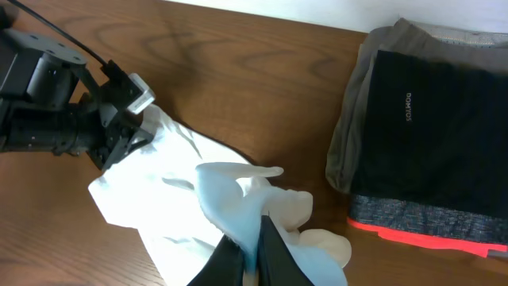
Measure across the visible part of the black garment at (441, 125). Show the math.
Actual span: about 19.5 cm
Edge pixels: (429, 204), (452, 65)
Span in pixels = sqrt((452 - 429)^2 + (204 - 65)^2) = 141 px
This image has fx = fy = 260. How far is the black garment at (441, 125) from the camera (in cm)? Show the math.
Depth = focal length * actual span / span in pixels = 260 * 19.5 / 141 = 36.0 cm
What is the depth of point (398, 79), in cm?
36.1
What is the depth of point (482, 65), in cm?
36.6
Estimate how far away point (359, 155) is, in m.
0.353
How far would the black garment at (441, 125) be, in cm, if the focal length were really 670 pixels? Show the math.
Depth = focal length * actual span / span in pixels = 670 * 19.5 / 141 = 92.7 cm
